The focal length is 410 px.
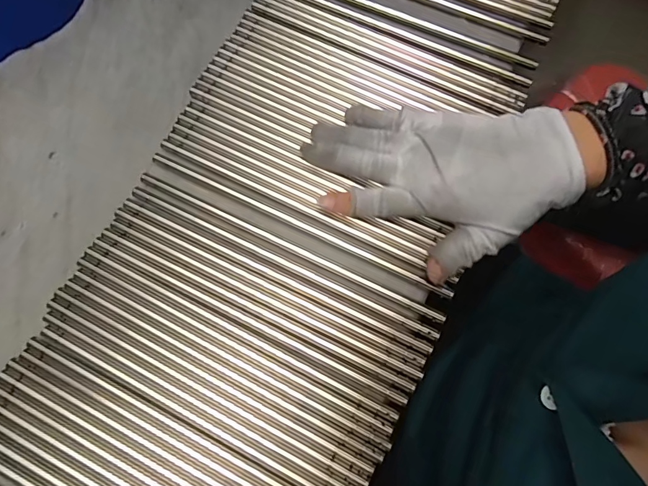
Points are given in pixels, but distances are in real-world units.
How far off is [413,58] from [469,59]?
44 mm

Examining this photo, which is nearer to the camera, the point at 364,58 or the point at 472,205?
the point at 472,205

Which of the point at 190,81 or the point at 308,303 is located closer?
the point at 308,303

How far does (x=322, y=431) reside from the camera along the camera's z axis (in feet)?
0.84

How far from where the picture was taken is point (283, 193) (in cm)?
29.4

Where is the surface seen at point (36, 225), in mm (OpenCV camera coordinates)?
(-200, -13, 288)

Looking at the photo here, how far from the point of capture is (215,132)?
0.30 m

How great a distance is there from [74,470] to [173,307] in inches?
4.20

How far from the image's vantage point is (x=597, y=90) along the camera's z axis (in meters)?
0.61

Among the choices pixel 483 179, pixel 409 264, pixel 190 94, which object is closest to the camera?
pixel 483 179

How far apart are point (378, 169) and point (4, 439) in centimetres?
28.6

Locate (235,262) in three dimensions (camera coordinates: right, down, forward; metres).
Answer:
(-0.060, 0.013, 0.281)

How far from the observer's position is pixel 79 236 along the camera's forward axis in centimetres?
28.4

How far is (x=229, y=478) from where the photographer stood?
0.808 feet

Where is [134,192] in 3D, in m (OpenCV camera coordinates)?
(-0.134, -0.036, 0.294)

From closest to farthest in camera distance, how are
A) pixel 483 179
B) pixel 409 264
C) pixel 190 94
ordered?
pixel 483 179
pixel 409 264
pixel 190 94

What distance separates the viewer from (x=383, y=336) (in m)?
0.27

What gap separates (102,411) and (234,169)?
17.7 cm

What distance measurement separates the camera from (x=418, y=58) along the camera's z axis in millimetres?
323

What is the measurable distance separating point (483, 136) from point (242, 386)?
8.71 inches

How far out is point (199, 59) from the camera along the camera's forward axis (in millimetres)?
321

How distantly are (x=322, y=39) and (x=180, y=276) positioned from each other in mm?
212
